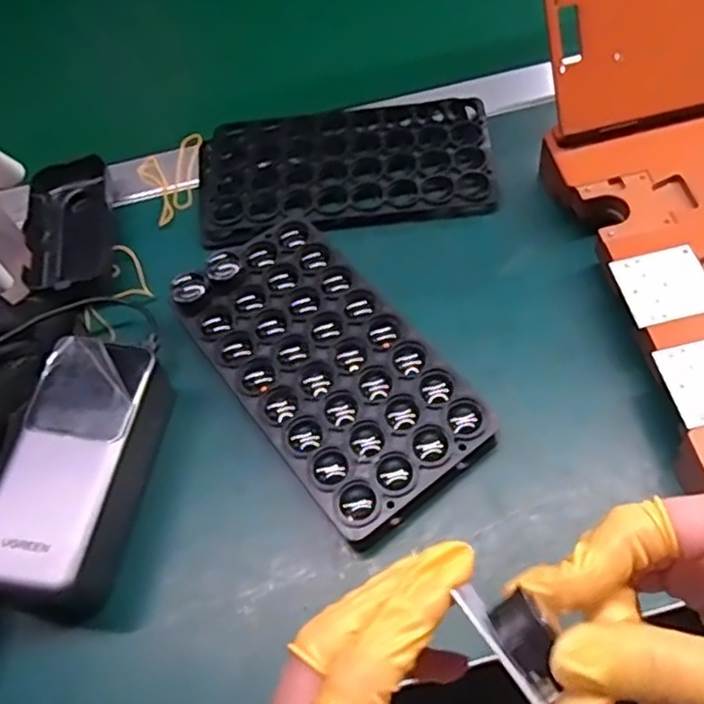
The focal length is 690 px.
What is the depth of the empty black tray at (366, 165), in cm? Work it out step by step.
Edges: (199, 189), (490, 150)
Actual size ≈ 20.3 cm
Size in the image = √((490 − 199)² + (189 − 150)²) = 294 px
Depth = focal length × actual size ÷ size in the image = 690 × 20.3 ÷ 294 = 47.6 cm
